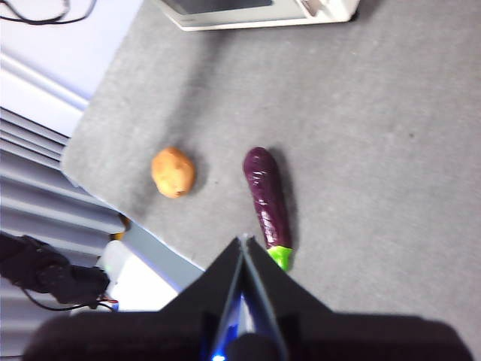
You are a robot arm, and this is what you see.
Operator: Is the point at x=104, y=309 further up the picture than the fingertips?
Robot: No.
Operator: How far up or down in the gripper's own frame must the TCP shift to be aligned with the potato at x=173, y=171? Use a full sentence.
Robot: The gripper's vertical error to the potato at x=173, y=171, expressed in its own frame, is 0.10 metres down.
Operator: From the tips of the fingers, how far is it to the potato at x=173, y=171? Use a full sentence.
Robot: The straight-line distance between the gripper tips and the potato at x=173, y=171 is 0.39 metres.
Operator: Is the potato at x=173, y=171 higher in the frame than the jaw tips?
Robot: Yes.
